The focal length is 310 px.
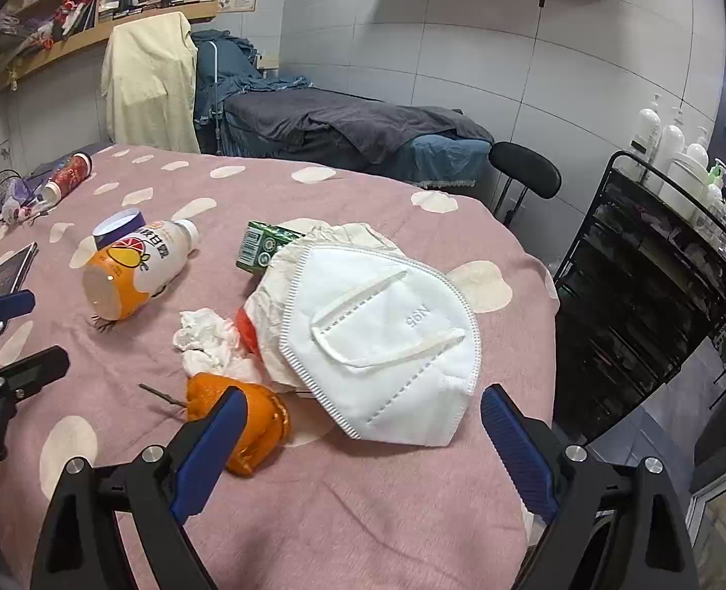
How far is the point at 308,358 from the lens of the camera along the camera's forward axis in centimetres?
16.8

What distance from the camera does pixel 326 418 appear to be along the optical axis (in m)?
0.198

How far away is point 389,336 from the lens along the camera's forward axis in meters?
0.176

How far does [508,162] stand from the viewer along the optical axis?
981 millimetres

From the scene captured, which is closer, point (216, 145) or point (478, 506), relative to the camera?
point (478, 506)

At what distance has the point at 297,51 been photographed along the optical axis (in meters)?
1.969

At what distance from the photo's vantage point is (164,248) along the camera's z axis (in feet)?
0.786

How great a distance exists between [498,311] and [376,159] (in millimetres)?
680

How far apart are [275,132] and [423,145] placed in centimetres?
59.3

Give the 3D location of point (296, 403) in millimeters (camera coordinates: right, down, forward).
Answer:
(-46, 74, 202)

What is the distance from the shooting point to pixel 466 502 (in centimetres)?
14.2

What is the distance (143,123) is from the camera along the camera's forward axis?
1032 mm

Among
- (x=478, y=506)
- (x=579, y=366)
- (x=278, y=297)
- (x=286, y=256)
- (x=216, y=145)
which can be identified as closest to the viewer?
(x=478, y=506)

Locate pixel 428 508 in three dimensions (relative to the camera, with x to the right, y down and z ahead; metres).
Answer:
(0.035, 0.115, 0.138)

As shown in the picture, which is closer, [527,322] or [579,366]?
[527,322]

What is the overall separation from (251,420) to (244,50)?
9.407ft

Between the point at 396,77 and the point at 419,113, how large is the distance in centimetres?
81.2

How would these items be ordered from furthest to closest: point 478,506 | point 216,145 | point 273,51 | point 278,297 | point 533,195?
point 273,51 > point 216,145 > point 533,195 > point 278,297 > point 478,506

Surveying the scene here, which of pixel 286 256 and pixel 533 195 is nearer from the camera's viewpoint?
pixel 286 256

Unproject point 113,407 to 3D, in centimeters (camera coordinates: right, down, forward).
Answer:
(-17.9, 7.8, 16.1)

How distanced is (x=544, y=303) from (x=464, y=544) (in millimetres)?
256

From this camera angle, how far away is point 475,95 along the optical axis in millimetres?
1093

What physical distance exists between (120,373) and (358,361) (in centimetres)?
18.8
